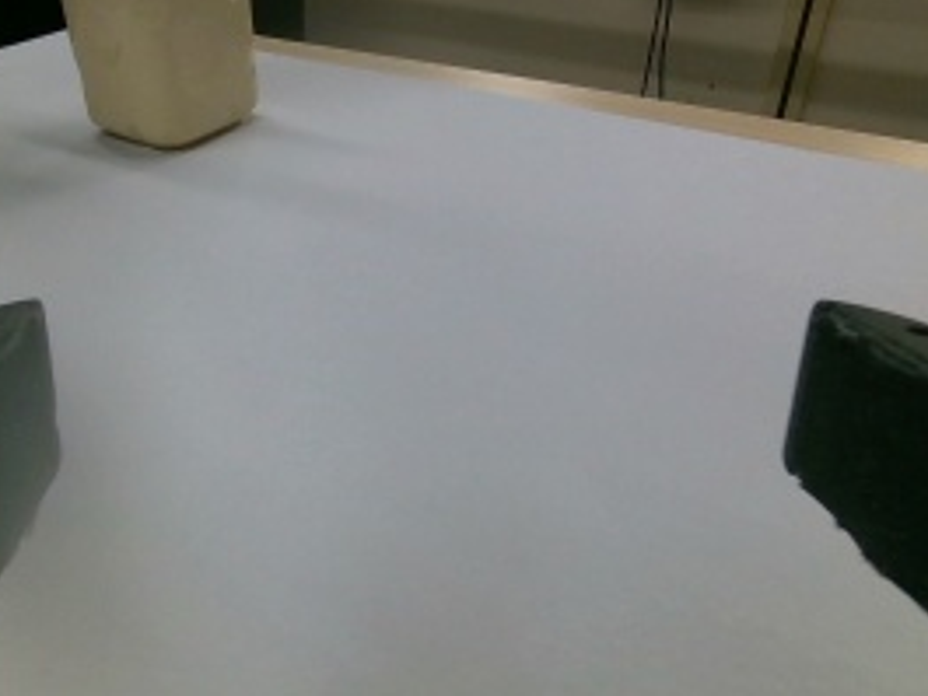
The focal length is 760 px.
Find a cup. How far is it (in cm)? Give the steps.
Location: (159, 26)
Endpoints: (70, 47), (250, 18)
Size in pixels = √((250 - 70)² + (47 - 18)²) = 182 px
Physical size ≈ 9.8 cm
Distance from the camera = focal length · physical size / size in pixels = 760 · 9.8 / 182 = 40.9 cm
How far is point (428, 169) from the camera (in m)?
0.384
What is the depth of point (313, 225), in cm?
33.8
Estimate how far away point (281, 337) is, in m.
0.268
